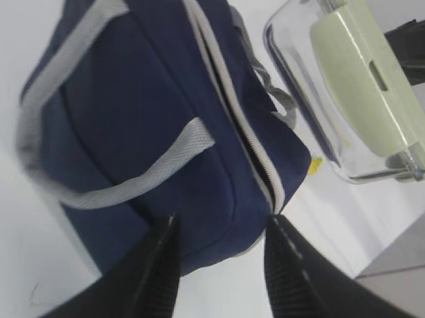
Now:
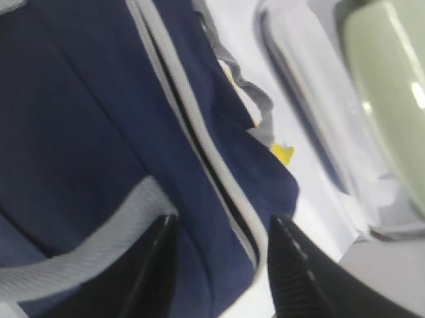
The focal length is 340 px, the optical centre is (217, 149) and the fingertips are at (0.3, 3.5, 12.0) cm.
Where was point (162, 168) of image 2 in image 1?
[205, 115]
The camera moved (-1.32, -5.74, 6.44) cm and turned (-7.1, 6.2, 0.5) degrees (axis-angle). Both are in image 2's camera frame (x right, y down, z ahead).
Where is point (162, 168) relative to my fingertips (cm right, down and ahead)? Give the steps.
Match in image 1: (205, 115)
Lens distortion: small
Without the rotation = (205, 115) rotated by (7.1, -6.2, -0.5) degrees = (167, 71)
Shift in y = 71 - 168 = -97 px
Pixels from centre = 71 - 149 = -78 px
Depth = (focal length × move down - pixels from centre × move ahead) / shift = (340 × (-5.74) - (-78) × 6.44) / (-97) = (-1951.6 - (-502.32)) / (-97) = -1449.28 / (-97) = 14.9 cm
Right of the camera = (x - centre x) × depth / focal length = (162 - 217) × 14.9 / 340 = -2.4 cm
Down from the camera = (y - centre y) × depth / focal length = (168 - 149) × 14.9 / 340 = 0.8 cm
From the fingertips = (right, down, depth) - fingertips = (-2.4, 0.8, 14.9) - (0.3, 3.5, 12.0) = (-2.7, -2.7, 2.9) cm
If I closed now, would that point be between the fingertips? no
